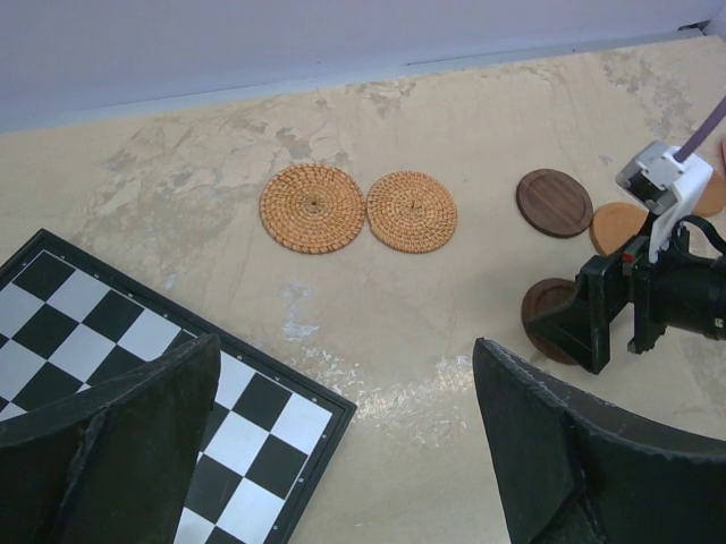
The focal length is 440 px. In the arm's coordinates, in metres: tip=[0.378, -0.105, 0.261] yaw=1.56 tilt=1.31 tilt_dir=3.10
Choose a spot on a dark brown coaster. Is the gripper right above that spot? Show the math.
Dark brown coaster: pixel (556, 204)
Going straight down, the gripper lands at: (325, 434)
Offset right in the picture ≈ 0.248 m
Offset up in the picture ≈ 0.248 m
Picture right, in the arm's axes = (cos(yaw), sin(yaw)) = (cos(1.56), sin(1.56)) = (0.011, 1.000)
Picture up, in the arm's axes = (-sin(yaw), cos(yaw)) = (-1.000, 0.011)
Move = offset right × picture right + offset up × picture up = 0.248 × (0.011, 1.000) + 0.248 × (-1.000, 0.011) = (-0.245, 0.251) m
Goal = tip + move = (0.378, -0.105) + (-0.245, 0.251) = (0.133, 0.146) m
Distance to move = √((-0.245)² + 0.251²) = 0.351 m
Lined up (within 0.02 m)? 0.351 ≥ 0.02, so no
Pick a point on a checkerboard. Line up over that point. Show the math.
Checkerboard: pixel (79, 323)
Going straight down, the gripper lands at: (325, 434)
Offset right in the picture ≈ -0.202 m
Offset up in the picture ≈ 0.082 m
Picture right, in the arm's axes = (cos(yaw), sin(yaw)) = (cos(1.56), sin(1.56)) = (0.011, 1.000)
Picture up, in the arm's axes = (-sin(yaw), cos(yaw)) = (-1.000, 0.011)
Move = offset right × picture right + offset up × picture up = -0.202 × (0.011, 1.000) + 0.082 × (-1.000, 0.011) = (-0.084, -0.201) m
Goal = tip + move = (0.378, -0.105) + (-0.084, -0.201) = (0.294, -0.306) m
Distance to move = √((-0.084)² + (-0.201)²) = 0.218 m
Lined up before the move (within 0.02 m)? 0.218 ≥ 0.02, so no
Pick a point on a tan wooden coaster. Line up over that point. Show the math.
Tan wooden coaster: pixel (311, 203)
Going straight down, the gripper lands at: (325, 434)
Offset right in the picture ≈ -0.023 m
Offset up in the picture ≈ 0.224 m
Picture right, in the arm's axes = (cos(yaw), sin(yaw)) = (cos(1.56), sin(1.56)) = (0.011, 1.000)
Picture up, in the arm's axes = (-sin(yaw), cos(yaw)) = (-1.000, 0.011)
Move = offset right × picture right + offset up × picture up = -0.023 × (0.011, 1.000) + 0.224 × (-1.000, 0.011) = (-0.224, -0.021) m
Goal = tip + move = (0.378, -0.105) + (-0.224, -0.021) = (0.154, -0.126) m
Distance to move = √((-0.224)² + (-0.021)²) = 0.225 m
Lined up before the move (within 0.02 m)? 0.225 ≥ 0.02, so no
